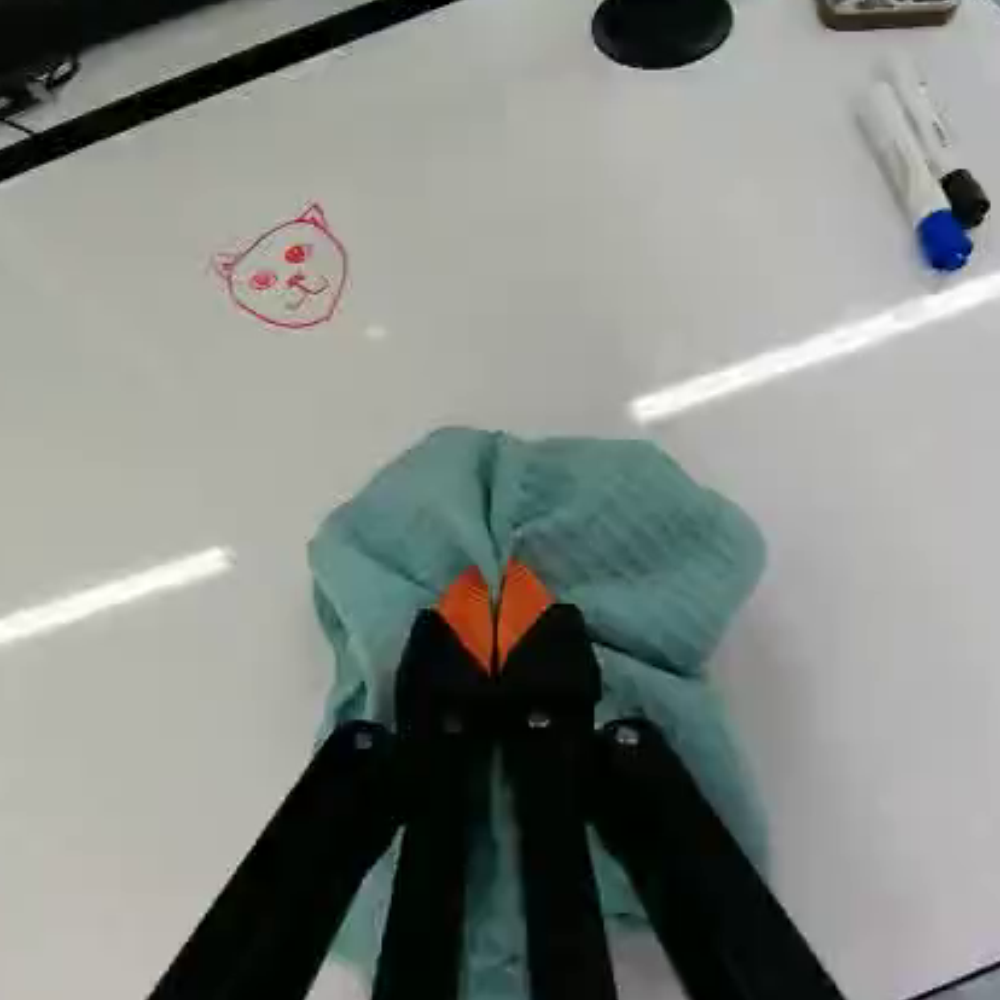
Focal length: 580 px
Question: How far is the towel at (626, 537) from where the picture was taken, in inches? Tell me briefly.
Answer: Along the camera's viewing axis, the towel at (626, 537) is 7.5in out.

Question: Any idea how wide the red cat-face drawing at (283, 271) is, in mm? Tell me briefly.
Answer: The breadth of the red cat-face drawing at (283, 271) is about 70mm.

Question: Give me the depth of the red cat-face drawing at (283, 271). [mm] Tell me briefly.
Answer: The distance between the lens and the red cat-face drawing at (283, 271) is 350mm.

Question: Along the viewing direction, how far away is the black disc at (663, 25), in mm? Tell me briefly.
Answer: From the viewpoint of this photo, the black disc at (663, 25) is 374mm away.

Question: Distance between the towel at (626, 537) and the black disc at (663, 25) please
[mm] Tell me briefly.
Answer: The straight-line distance between the towel at (626, 537) and the black disc at (663, 25) is 377mm.

